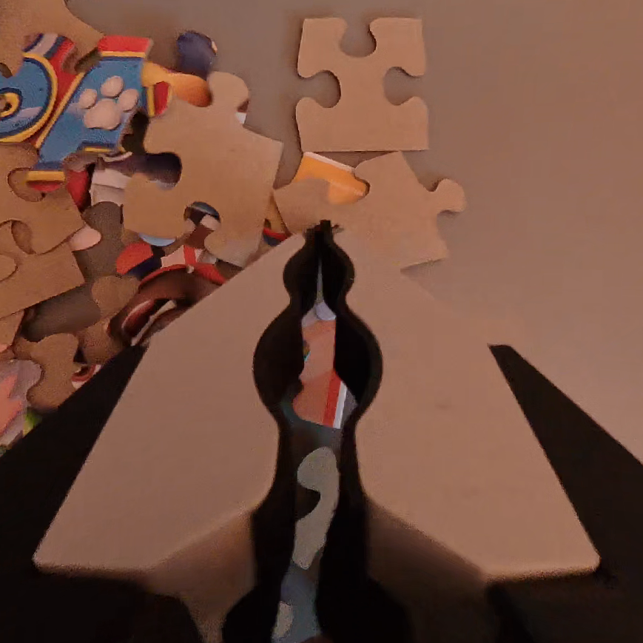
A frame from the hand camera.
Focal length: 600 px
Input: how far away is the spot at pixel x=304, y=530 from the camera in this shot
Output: 6.1 inches
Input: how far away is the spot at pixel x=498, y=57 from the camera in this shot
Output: 6.6 inches
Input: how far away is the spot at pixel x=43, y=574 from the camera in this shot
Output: 2.5 inches
